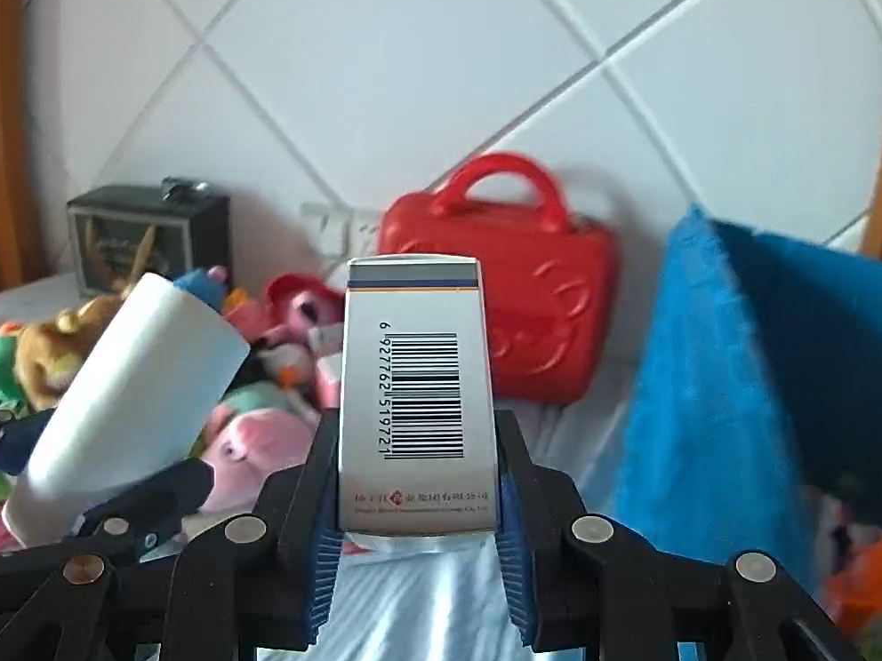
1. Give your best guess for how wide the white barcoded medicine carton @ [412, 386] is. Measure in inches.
1.2 in
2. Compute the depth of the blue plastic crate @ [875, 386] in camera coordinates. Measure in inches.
Somewhere near 18.2 in.
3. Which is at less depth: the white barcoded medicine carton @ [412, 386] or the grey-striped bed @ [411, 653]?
The white barcoded medicine carton is nearer the lens.
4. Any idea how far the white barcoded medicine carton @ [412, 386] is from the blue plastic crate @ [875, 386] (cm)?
It comes to 64.4 cm.
